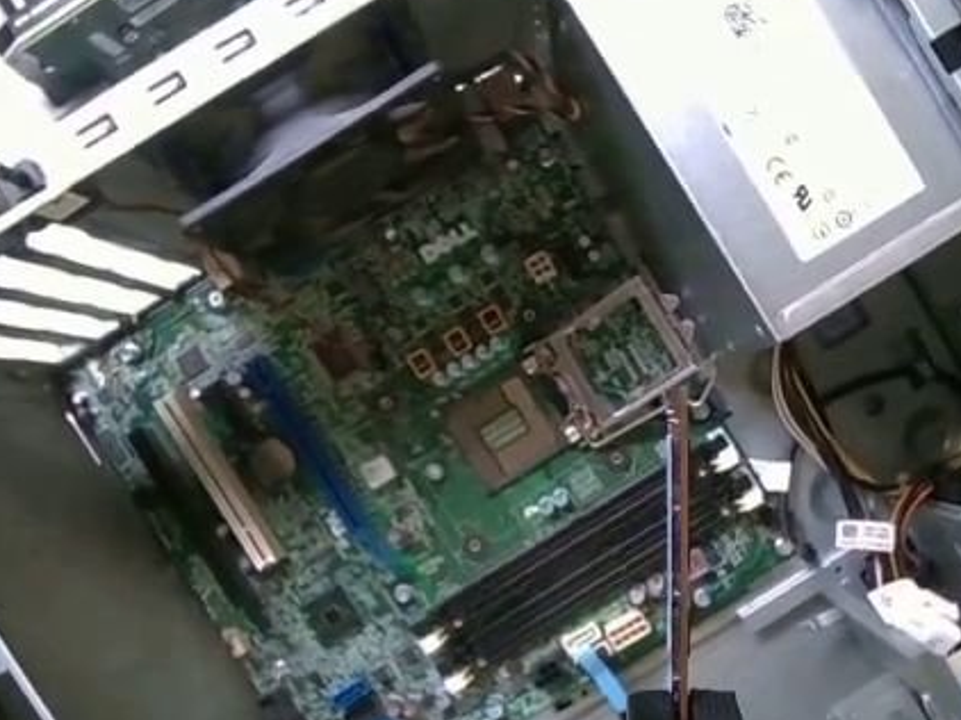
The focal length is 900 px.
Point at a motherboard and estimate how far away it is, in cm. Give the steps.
Location: (388, 450)
Edge pixels: (202, 600), (680, 321)
Span in the image = sqrt((680 - 202)^2 + (600 - 321)^2) = 553 px
Real span: about 24.7 cm
Depth = focal length * real span / span in the image = 900 * 24.7 / 553 = 40.2 cm
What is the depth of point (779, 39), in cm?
25.8
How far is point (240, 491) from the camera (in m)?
0.40
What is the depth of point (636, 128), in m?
0.27
